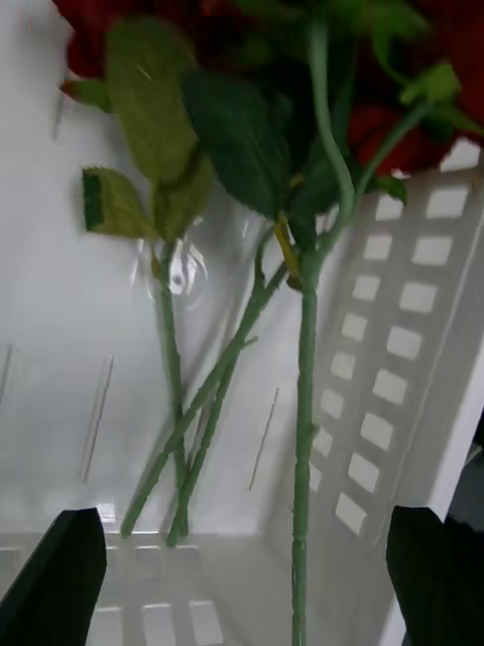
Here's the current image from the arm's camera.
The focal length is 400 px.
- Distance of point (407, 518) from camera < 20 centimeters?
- yes
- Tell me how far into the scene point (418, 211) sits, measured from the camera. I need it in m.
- around 0.220 meters
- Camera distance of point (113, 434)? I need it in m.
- around 0.228 meters
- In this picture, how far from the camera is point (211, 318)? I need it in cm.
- around 23.4 centimeters
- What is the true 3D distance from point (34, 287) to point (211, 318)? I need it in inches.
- around 3.8 inches
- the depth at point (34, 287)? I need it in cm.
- around 20.1 centimeters
